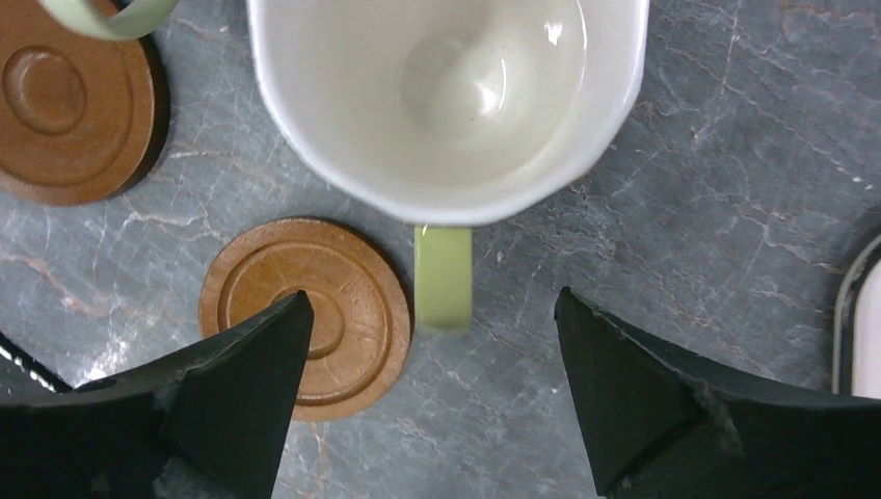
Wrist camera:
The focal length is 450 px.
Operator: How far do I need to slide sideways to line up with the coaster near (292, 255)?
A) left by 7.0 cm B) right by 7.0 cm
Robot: A
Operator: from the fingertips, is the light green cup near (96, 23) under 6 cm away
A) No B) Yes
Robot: A
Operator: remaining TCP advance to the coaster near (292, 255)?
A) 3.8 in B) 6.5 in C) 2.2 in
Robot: C
